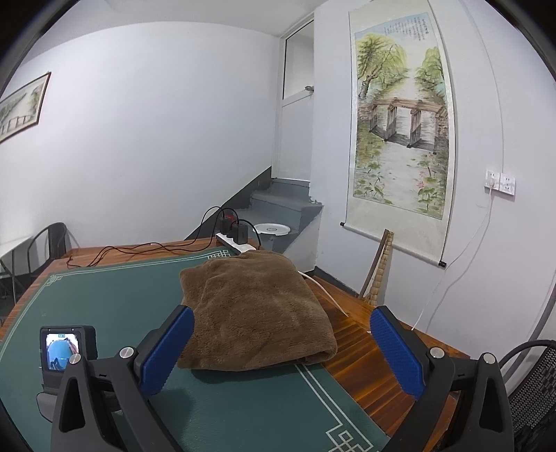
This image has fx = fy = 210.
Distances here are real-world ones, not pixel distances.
Question: Next, the distance between the spot at pixel (130, 133) and the spot at pixel (349, 275). Round it.
Answer: 2.3 m.

Question: whats closer to the camera the spot at pixel (357, 222) or the spot at pixel (397, 200)
Answer: The spot at pixel (397, 200).

Question: Of the spot at pixel (113, 159) and the spot at pixel (289, 91), which has the smaller depth?
Answer: The spot at pixel (113, 159).

